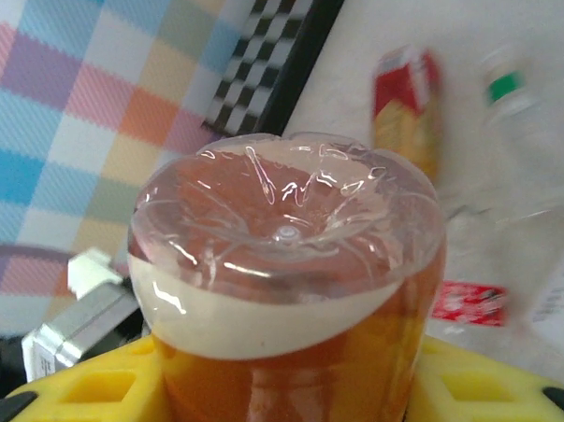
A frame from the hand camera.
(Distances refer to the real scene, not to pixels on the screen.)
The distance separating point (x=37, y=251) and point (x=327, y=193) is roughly 72 cm.
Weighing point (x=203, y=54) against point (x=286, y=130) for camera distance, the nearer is point (x=286, y=130).
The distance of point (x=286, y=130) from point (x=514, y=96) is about 33 cm.
